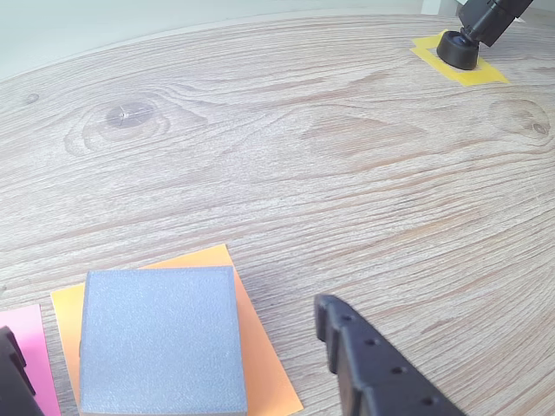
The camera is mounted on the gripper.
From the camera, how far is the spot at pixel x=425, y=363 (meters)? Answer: 0.240 meters
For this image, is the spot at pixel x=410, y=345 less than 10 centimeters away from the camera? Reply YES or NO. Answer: NO
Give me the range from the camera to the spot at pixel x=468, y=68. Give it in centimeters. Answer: 46.9 centimeters
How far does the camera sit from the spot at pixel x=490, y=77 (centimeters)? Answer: 47.0 centimeters
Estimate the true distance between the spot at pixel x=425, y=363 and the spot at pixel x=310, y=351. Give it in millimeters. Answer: 83 millimeters
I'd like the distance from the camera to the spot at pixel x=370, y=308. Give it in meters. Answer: 0.269 meters
